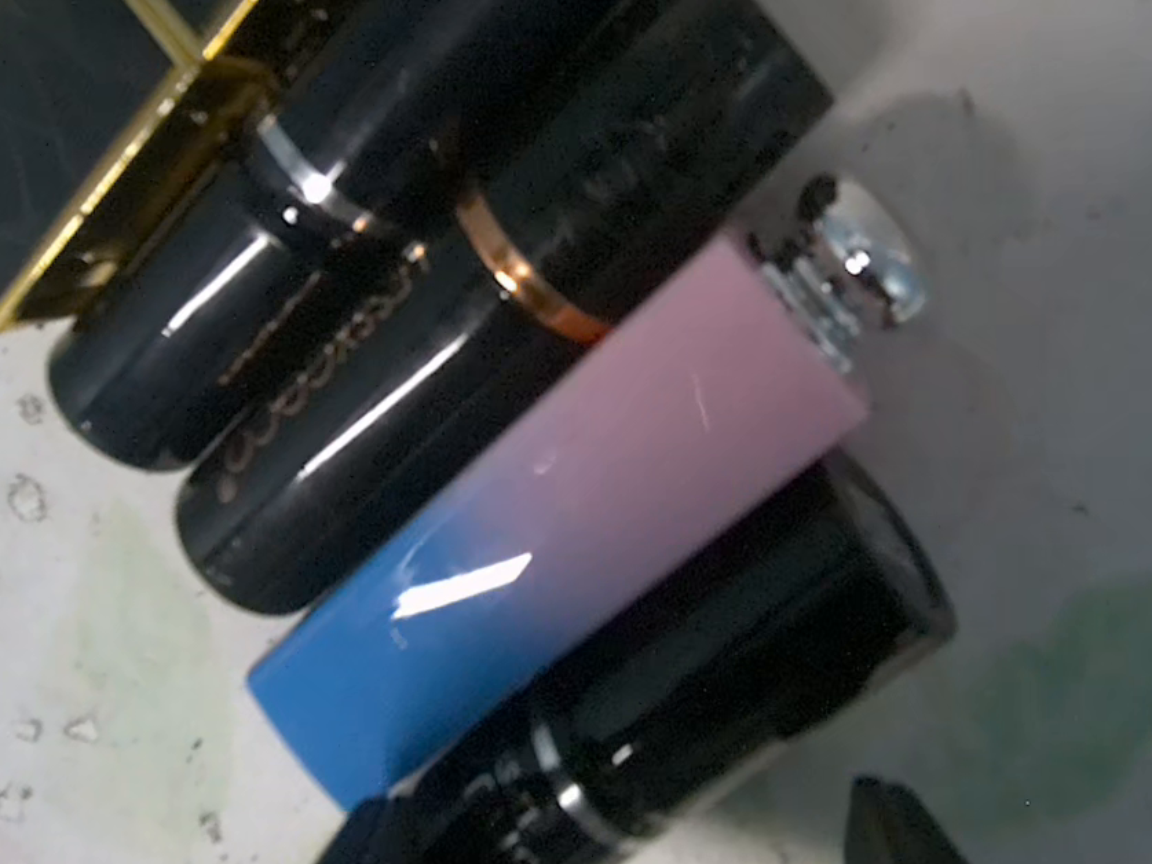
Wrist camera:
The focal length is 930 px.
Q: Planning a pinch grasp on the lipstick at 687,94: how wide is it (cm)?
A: ~1.7 cm
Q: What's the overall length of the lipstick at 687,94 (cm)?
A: ~7.6 cm
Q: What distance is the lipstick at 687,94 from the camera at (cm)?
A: ~8.0 cm
